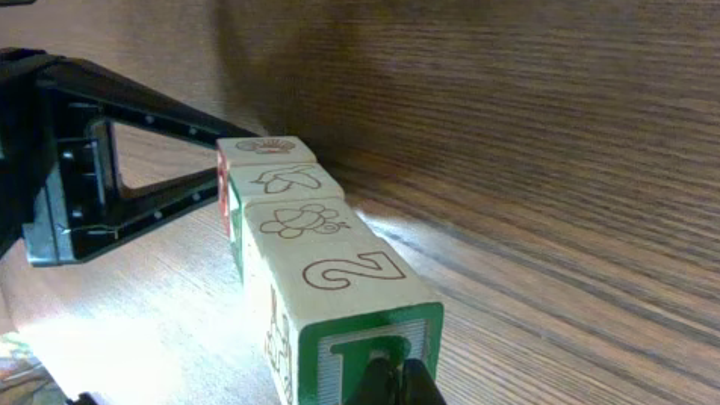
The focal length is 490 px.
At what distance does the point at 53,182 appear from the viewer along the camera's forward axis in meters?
0.167

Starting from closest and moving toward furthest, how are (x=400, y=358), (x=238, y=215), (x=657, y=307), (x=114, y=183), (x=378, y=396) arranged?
(x=378, y=396) → (x=400, y=358) → (x=657, y=307) → (x=238, y=215) → (x=114, y=183)

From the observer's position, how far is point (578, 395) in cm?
13.5

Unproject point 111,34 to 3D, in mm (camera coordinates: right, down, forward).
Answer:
(-147, -100, 299)

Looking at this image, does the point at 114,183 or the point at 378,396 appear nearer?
the point at 378,396

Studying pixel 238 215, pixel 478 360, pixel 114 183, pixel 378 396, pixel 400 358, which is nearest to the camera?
pixel 378 396

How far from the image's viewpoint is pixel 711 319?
0.351 feet

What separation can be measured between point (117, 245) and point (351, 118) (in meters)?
0.097

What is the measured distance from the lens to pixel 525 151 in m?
0.130

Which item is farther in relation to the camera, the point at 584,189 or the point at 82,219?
the point at 82,219

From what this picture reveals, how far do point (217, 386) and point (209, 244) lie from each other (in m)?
0.100

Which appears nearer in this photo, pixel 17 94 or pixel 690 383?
pixel 690 383

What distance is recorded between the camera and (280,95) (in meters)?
0.199

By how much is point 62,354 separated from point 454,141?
2.053 feet

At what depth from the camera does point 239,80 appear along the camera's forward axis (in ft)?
0.709

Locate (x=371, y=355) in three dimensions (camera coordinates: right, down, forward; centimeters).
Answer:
(0.2, 2.9, 9.2)

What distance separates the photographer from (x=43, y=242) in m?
0.173

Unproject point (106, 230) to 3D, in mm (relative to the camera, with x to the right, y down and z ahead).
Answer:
(-90, 10, 181)

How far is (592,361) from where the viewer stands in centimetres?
13.0

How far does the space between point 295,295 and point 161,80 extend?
215mm

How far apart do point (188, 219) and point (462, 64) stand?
0.198 metres

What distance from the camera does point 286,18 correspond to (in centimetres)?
18.6

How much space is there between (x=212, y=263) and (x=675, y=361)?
225 millimetres
